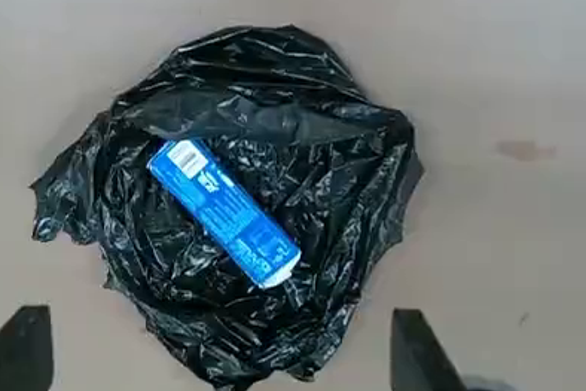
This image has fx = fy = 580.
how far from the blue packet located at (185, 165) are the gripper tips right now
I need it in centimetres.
42.5

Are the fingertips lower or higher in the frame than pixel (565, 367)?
higher

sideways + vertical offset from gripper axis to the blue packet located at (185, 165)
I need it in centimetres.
left by 6.9 / down by 3.8

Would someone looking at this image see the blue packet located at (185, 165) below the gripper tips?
no

